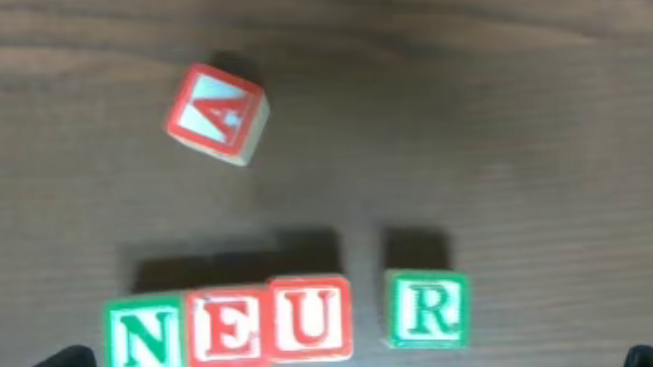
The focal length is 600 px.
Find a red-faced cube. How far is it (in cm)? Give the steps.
Position in the image: (309, 298)
Edge pixels: (310, 276), (310, 360)
Size in the image = 360 − 276 = 84 px
Actual size ≈ 3.1 cm
Depth = focal length × actual size / size in the image = 600 × 3.1 / 84 = 22.1 cm
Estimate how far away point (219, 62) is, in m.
0.261
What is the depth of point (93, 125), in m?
0.255
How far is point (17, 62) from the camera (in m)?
0.256
